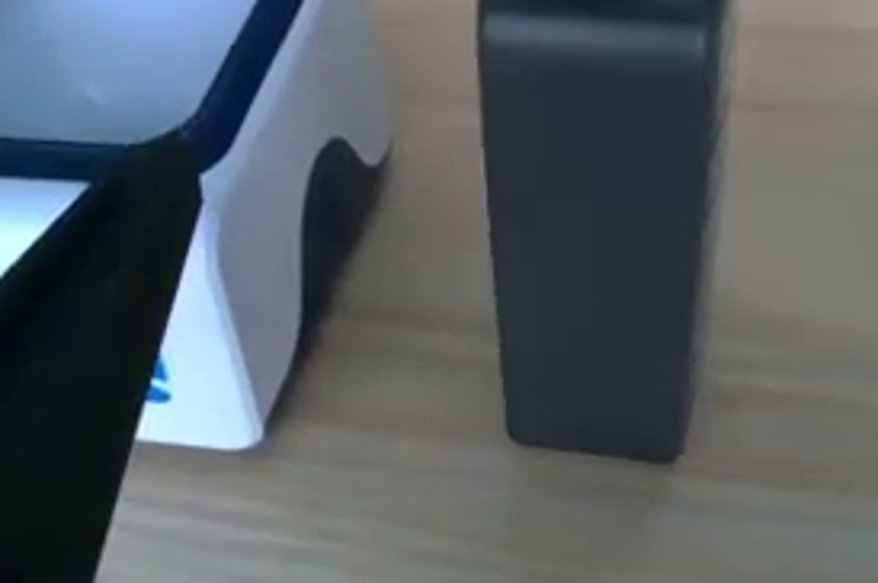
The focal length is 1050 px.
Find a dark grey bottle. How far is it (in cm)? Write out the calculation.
Position in the image: (613, 184)
Opposite edges: (478, 41), (724, 61)
Size in pixels = √((724 − 478)² + (61 − 41)²) = 247 px
Physical size ≈ 3.4 cm
Depth = focal length × physical size ÷ size in pixels = 1050 × 3.4 ÷ 247 = 14.5 cm
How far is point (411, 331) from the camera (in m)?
0.24
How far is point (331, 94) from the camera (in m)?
0.23
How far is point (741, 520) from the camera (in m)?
0.20
